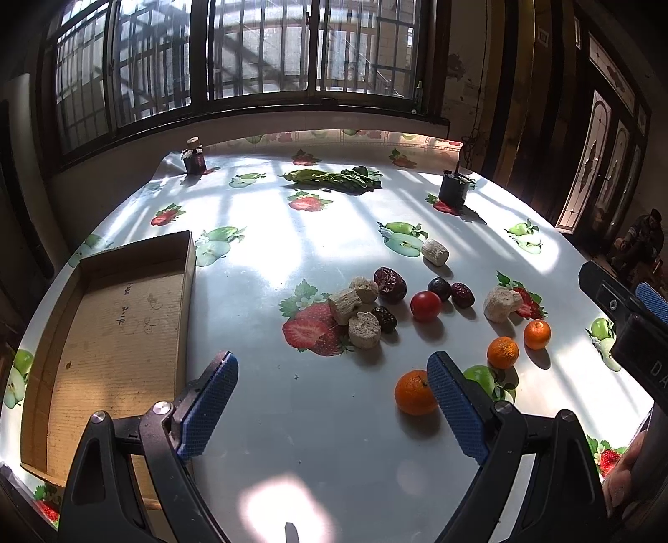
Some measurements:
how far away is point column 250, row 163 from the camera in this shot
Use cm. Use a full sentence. The distance between the lens and point column 250, row 163 is 59.7 cm.
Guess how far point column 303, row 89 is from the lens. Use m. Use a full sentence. Relative to the camera, point column 303, row 89 sits at a depth of 1.082 m.
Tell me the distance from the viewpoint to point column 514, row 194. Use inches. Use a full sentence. Seen from the camera, point column 514, row 194 lies at a depth of 44.1 in.
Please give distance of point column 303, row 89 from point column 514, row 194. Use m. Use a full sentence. Point column 303, row 89 and point column 514, row 194 sit about 1.292 m from each other.
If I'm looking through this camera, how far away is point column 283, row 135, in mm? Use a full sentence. The depth of point column 283, row 135 is 608 mm.
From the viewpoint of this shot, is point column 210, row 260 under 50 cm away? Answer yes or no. Yes.
